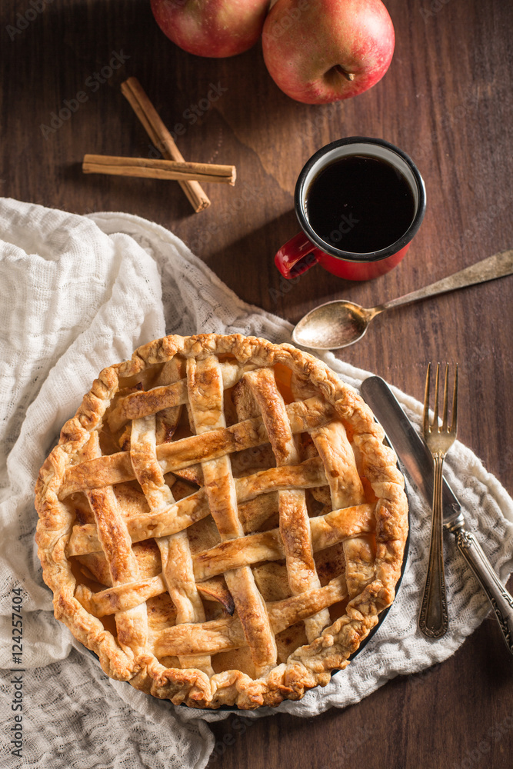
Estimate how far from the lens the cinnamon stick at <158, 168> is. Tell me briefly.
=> It's roughly 53.3cm from the lens.
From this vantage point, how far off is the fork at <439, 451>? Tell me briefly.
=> About 50.1cm from the camera.
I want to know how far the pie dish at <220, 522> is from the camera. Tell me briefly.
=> It's roughly 43.7cm from the lens.
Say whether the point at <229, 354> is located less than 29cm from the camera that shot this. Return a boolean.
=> false
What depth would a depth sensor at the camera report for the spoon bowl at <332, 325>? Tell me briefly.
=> 52.7cm or so.
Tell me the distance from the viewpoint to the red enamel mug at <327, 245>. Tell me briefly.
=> It's roughly 47.1cm from the lens.
